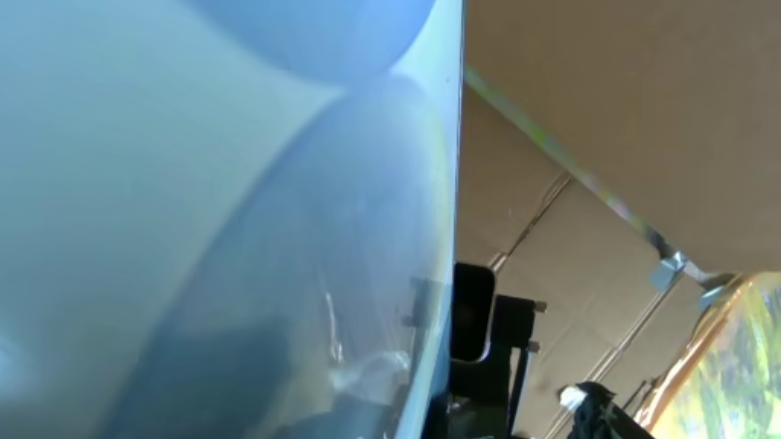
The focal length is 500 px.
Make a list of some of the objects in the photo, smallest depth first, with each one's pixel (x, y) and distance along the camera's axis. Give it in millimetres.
- brown cardboard sheet: [504, 179], 1012 mm
- brown cardboard sheet: [591, 269], 1028 mm
- brown cardboard sheet: [669, 330], 1043 mm

